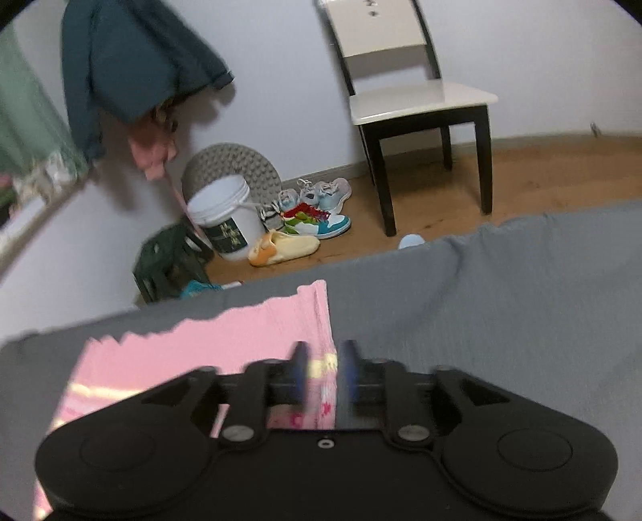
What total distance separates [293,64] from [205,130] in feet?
1.59

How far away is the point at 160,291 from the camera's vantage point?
92.4cm

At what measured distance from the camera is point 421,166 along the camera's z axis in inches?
48.04

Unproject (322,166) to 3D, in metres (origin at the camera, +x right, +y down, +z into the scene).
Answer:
(-0.026, -0.507, 1.289)

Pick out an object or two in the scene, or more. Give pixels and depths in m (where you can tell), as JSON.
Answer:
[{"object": "white bucket", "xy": [225, 216], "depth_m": 0.972}, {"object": "hanging dark jacket", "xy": [132, 59], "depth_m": 0.600}, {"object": "white chair", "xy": [417, 99], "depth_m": 0.707}, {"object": "pink garment", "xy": [193, 360]}]

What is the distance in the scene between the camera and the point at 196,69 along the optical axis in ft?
2.63

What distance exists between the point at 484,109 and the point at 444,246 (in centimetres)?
71.7

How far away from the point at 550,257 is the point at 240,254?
104.7cm

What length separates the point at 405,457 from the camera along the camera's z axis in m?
0.05

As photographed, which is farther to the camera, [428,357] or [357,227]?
[357,227]

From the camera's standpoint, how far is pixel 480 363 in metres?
0.13

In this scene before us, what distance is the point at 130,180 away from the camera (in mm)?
1073

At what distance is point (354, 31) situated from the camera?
804mm

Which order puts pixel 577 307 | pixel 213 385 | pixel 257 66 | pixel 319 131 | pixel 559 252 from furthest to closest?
pixel 319 131 → pixel 257 66 → pixel 559 252 → pixel 577 307 → pixel 213 385

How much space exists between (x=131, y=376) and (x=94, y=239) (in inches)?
42.08

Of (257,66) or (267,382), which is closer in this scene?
(267,382)

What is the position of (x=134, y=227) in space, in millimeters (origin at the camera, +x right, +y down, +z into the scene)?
(-851, -222, 1093)

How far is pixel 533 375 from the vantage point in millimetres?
117
